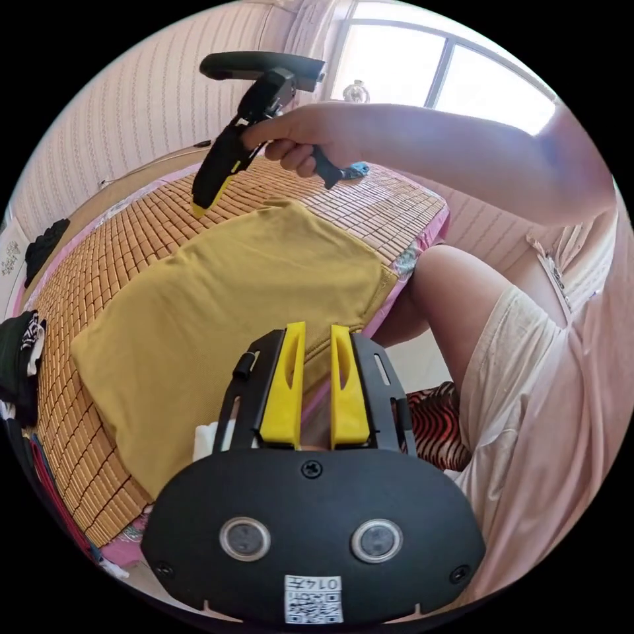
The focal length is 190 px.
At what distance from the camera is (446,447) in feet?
0.595

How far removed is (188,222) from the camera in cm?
31.1

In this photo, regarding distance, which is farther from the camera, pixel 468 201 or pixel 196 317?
pixel 468 201

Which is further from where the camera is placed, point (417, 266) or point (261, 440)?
point (417, 266)

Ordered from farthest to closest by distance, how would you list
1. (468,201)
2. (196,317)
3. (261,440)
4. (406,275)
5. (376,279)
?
(468,201)
(406,275)
(376,279)
(196,317)
(261,440)

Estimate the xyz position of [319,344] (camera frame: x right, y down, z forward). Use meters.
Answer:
(0.000, 0.024, 0.215)

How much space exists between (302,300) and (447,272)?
0.271 m

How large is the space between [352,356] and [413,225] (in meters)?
0.499

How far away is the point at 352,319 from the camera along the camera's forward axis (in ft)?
0.763

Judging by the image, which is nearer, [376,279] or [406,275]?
[376,279]

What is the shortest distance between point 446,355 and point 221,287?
36.9cm

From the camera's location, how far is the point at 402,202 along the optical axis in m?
0.511

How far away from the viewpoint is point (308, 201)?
1.300 ft

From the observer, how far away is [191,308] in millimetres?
206

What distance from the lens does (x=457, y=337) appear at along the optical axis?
0.243 m

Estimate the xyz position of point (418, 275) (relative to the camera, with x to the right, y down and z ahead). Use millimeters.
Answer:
(213, -103, 361)

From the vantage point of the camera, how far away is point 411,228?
1.366ft

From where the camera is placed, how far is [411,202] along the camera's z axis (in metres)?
0.531

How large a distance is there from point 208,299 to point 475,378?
367 mm

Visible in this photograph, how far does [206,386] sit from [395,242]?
42.2 centimetres

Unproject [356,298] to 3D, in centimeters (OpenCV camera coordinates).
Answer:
(5.1, -3.4, 24.9)

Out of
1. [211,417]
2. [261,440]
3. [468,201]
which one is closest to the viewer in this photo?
[261,440]
